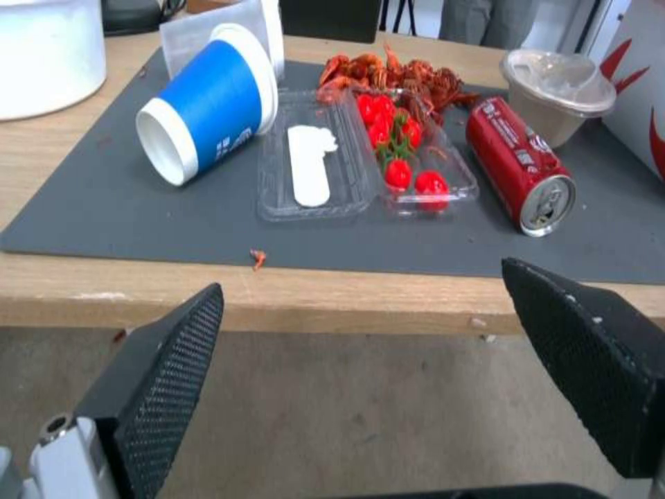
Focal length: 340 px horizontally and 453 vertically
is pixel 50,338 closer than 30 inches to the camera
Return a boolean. False
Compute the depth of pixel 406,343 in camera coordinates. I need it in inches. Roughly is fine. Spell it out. Forty-six inches
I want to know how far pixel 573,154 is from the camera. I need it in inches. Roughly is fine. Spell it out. Eighteen inches
